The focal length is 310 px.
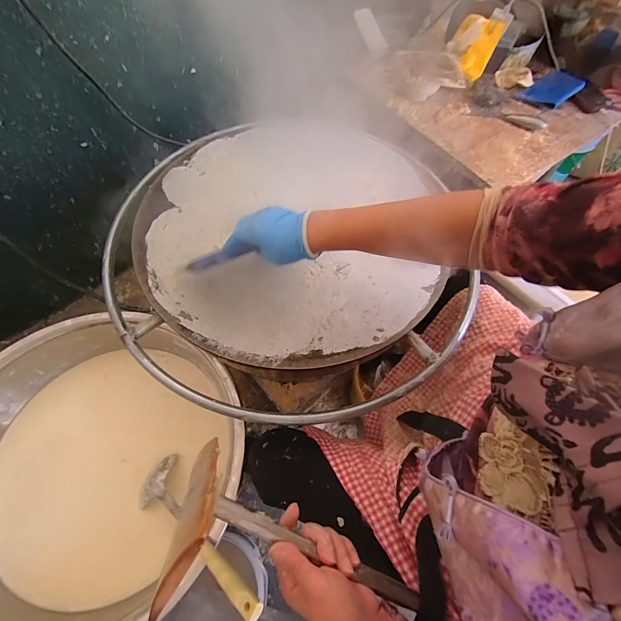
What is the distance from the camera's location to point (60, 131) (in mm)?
764

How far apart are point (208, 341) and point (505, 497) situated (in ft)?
1.30

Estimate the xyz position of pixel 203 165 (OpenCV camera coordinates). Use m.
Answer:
(-0.223, -0.300, 0.646)

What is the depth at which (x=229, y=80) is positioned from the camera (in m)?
0.95

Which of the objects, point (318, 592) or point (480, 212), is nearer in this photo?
point (318, 592)

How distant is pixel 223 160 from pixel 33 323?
942 millimetres

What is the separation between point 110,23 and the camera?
2.264 feet

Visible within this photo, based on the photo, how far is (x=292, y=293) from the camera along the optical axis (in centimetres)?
51.1

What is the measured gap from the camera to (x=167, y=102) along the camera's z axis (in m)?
0.89

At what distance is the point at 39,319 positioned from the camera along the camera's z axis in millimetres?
1070

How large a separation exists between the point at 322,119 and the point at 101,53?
0.54 m

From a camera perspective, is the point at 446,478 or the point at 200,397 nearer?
the point at 446,478

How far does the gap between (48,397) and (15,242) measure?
0.49 m

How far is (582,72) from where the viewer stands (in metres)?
0.91

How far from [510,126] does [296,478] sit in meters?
0.94

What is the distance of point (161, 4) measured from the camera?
714mm

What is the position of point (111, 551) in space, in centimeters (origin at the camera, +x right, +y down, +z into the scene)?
(-35.2, 42.6, 55.1)

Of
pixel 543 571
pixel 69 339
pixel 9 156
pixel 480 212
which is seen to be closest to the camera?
pixel 543 571

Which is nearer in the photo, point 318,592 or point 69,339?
point 318,592

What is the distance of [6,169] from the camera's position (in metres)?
0.74

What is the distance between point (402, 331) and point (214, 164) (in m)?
0.51

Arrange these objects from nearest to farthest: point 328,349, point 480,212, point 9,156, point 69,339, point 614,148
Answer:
point 480,212 → point 328,349 → point 69,339 → point 9,156 → point 614,148

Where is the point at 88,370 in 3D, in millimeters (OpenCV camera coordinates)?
(-500, 135, 702)
